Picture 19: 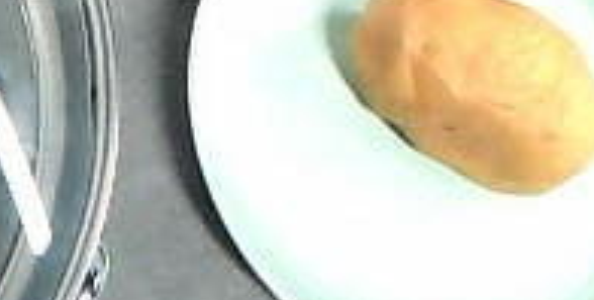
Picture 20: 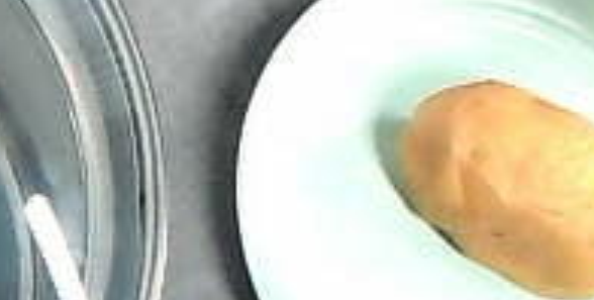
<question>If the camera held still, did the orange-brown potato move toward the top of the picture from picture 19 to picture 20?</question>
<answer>no</answer>
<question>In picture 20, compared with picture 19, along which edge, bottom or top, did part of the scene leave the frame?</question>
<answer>bottom</answer>
